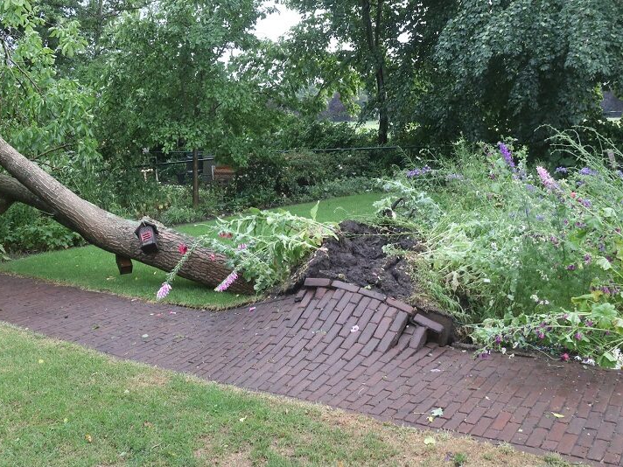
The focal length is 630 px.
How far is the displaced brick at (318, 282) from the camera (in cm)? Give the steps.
Edges: (303, 282), (330, 283)
Actual span ≈ 22.6 cm
Span in pixels = √((330 - 303)² + (283 - 282)²) = 27 px
Distance from the camera = focal length × actual span / span in pixels = 630 × 22.6 / 27 = 527.3 cm
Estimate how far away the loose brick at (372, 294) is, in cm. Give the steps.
Edges: (359, 289), (386, 299)
Actual span ≈ 22.8 cm
Span in pixels = √((386 - 359)² + (299 - 289)²) = 29 px
Distance from the camera = focal length × actual span / span in pixels = 630 × 22.8 / 29 = 495.3 cm
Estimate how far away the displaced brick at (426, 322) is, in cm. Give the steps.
Edges: (413, 316), (443, 331)
Actual span ≈ 24.2 cm
Span in pixels = √((443 - 413)² + (331 - 316)²) = 34 px
Distance from the camera = focal length × actual span / span in pixels = 630 × 24.2 / 34 = 448.4 cm
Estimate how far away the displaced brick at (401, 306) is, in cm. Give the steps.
Edges: (386, 299), (416, 312)
Actual span ≈ 25.1 cm
Span in pixels = √((416 - 386)² + (312 - 299)²) = 33 px
Distance from the camera = focal length × actual span / span in pixels = 630 × 25.1 / 33 = 479.2 cm
